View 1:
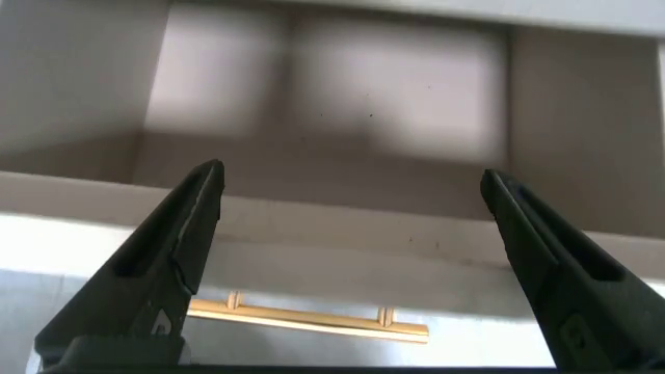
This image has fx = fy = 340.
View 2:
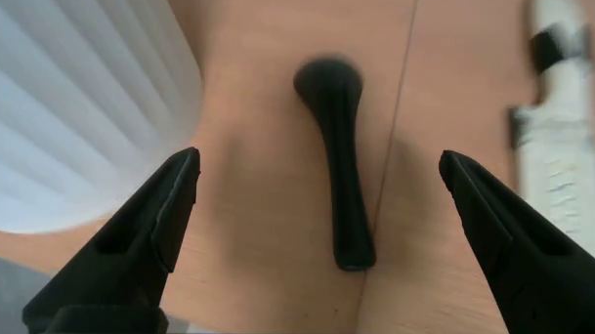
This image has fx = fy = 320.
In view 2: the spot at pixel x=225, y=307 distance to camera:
17.8 cm
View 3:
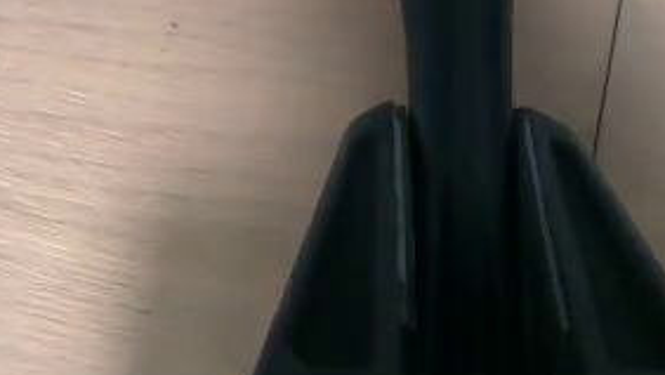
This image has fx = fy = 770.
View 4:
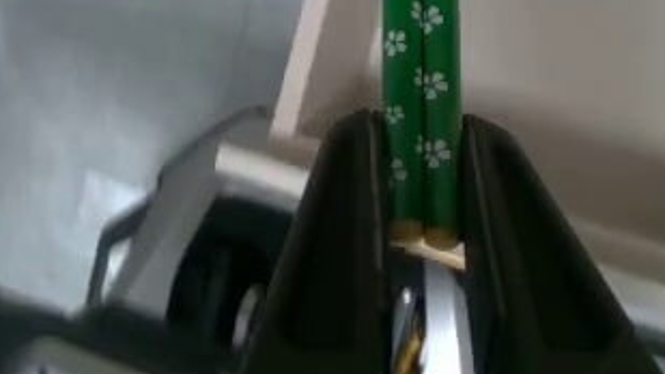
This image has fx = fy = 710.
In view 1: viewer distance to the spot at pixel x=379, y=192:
30.9 cm
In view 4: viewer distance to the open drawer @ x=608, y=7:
56.5 cm
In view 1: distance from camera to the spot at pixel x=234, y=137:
31.1 cm
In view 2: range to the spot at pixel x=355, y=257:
17.6 cm
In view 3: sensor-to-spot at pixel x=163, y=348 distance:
14.5 cm
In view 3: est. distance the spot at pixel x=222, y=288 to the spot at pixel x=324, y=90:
4.2 cm
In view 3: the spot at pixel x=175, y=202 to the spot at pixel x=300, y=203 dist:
2.4 cm
